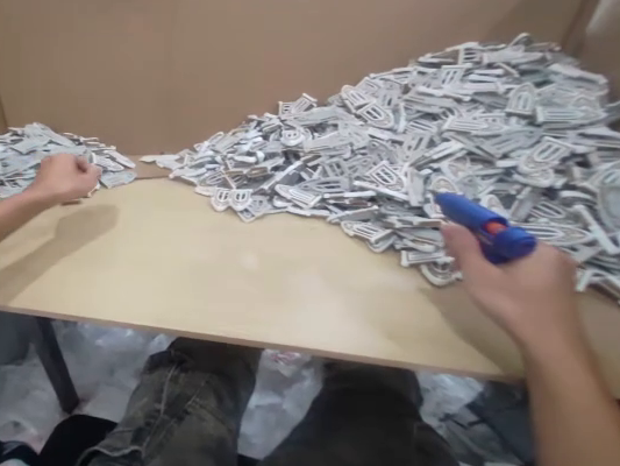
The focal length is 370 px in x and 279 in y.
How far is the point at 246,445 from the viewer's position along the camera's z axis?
0.843 metres

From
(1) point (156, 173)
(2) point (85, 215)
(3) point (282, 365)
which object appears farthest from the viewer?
(3) point (282, 365)

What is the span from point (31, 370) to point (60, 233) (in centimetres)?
67.2

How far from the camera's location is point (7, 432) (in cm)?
69.6

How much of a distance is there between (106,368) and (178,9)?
44.43 inches

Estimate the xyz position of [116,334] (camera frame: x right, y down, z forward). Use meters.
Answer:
(-0.539, 0.391, 0.966)

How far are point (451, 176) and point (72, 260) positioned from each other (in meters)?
0.540

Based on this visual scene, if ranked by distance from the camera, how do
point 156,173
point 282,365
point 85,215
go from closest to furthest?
point 85,215, point 156,173, point 282,365

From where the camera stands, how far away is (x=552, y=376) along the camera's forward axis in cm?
36.2

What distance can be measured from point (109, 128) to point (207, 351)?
25.02 inches

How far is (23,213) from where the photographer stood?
32.1 centimetres

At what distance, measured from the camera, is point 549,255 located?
1.259 ft

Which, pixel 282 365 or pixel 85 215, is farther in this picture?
pixel 282 365

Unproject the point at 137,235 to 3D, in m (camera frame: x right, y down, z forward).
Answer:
(-0.246, 0.006, 0.493)

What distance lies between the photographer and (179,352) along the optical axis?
476 millimetres

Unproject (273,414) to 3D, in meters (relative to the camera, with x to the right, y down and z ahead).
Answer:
(-0.096, 0.546, 0.908)

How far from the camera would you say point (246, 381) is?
1.659 feet

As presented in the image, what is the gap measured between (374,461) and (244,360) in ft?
0.627

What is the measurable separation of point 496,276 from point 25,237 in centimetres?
54.6

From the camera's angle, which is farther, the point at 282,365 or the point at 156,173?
the point at 282,365

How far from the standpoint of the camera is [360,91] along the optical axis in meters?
0.724

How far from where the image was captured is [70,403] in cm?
77.5
